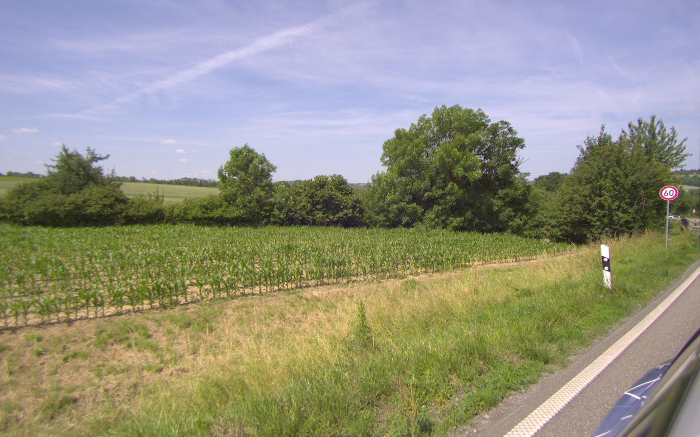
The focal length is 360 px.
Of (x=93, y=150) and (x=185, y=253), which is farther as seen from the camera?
(x=93, y=150)

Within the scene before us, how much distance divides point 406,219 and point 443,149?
662cm

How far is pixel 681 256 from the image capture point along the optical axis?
12304 millimetres

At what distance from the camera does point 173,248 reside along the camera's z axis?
44.5 ft

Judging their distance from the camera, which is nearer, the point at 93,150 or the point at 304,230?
the point at 304,230

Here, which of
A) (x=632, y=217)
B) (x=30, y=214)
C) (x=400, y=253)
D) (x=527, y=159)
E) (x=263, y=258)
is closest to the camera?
(x=263, y=258)

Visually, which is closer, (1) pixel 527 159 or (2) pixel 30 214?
(2) pixel 30 214

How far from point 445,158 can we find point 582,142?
1235 centimetres

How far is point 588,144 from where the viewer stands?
30.7 meters

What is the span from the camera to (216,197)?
87.1 ft

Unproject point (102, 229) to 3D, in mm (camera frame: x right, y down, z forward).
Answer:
(-13318, 792, 19837)

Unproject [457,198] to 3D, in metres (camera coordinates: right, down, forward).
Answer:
(9.51, -1.31, 30.82)

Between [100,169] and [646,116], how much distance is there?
43153mm

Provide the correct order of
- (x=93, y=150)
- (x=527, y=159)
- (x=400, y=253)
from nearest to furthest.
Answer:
1. (x=400, y=253)
2. (x=93, y=150)
3. (x=527, y=159)

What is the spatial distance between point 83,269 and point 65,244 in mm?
5678

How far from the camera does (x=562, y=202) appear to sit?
29.4 meters

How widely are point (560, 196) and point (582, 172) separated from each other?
5275mm

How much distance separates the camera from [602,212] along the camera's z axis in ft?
81.9

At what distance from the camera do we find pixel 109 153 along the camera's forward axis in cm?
2764

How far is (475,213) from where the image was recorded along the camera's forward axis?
33440 mm

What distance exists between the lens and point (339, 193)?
2884 cm

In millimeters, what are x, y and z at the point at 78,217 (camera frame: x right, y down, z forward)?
(-16922, 202, 22953)

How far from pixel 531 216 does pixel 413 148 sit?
41.6ft
